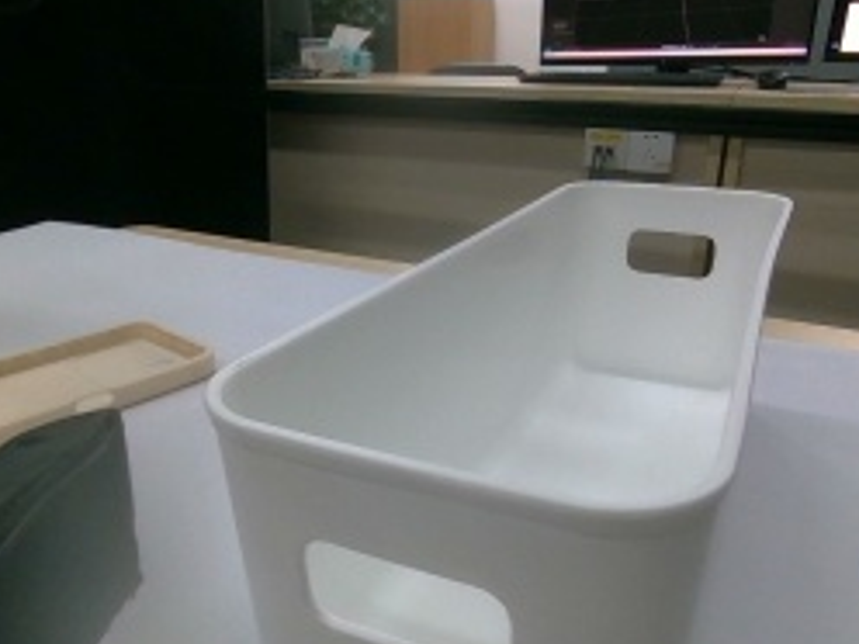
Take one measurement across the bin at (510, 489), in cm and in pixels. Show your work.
Real span ≈ 8.8 cm
Edge pixels: (212, 422), (714, 524)
Span in pixels = √((714 − 212)² + (524 − 422)²) = 512 px
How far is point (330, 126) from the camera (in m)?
1.762
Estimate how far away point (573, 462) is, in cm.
30.7
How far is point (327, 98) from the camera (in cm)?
136.5
